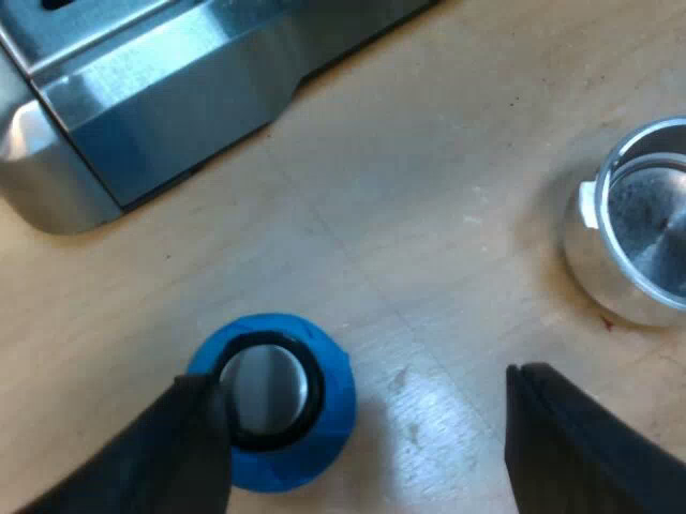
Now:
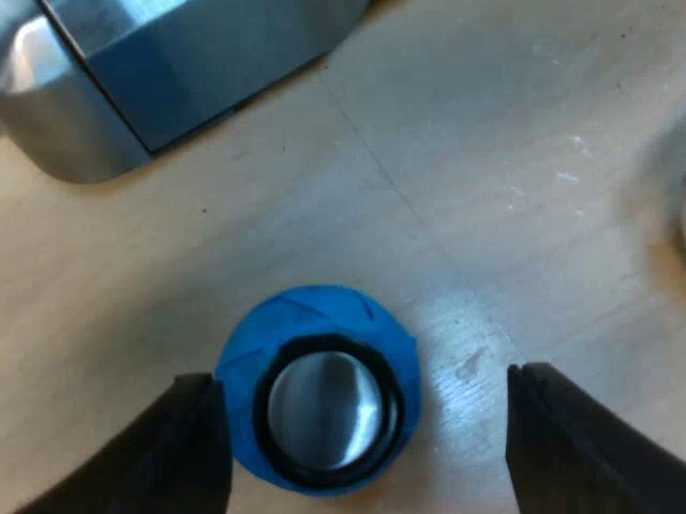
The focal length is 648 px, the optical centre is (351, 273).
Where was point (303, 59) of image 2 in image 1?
[247, 130]
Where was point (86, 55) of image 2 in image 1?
[69, 129]
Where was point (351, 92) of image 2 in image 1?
[290, 156]
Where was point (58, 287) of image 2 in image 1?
[40, 327]
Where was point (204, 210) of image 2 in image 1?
[167, 257]
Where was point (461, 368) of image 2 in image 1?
[392, 382]
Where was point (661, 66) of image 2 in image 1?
[544, 128]
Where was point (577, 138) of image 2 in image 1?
[477, 188]
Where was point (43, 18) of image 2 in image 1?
[35, 101]
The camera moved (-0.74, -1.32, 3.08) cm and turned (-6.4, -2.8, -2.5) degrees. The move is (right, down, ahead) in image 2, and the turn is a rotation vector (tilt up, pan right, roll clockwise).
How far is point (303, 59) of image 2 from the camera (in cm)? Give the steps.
In image 1: (247, 130)
Lens distortion: small
With the camera's turn undone = (247, 130) rotated by (6.4, 2.8, 2.5) degrees = (285, 49)
Disparity in x = 285 - 303 = -18 px
Pixels from centre = 285 - 351 = -66 px
Depth = (focal length * move right - pixels from centre * move ahead) / disparity = (648 * (-0.74) - (-66) * 3.08) / (-18) = (-479.52 - (-203.28)) / (-18) = -276.24 / (-18) = 15.3 cm
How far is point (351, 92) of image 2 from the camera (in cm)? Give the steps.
In image 1: (290, 156)
Lens distortion: small
With the camera's turn undone = (290, 156) rotated by (6.4, 2.8, 2.5) degrees = (328, 78)
Disparity in x = 328 - 351 = -23 px
Pixels from centre = 328 - 351 = -23 px
Depth = (focal length * move right - pixels from centre * move ahead) / disparity = (648 * (-0.74) - (-23) * 3.08) / (-23) = (-479.52 - (-70.84)) / (-23) = -408.68 / (-23) = 17.8 cm
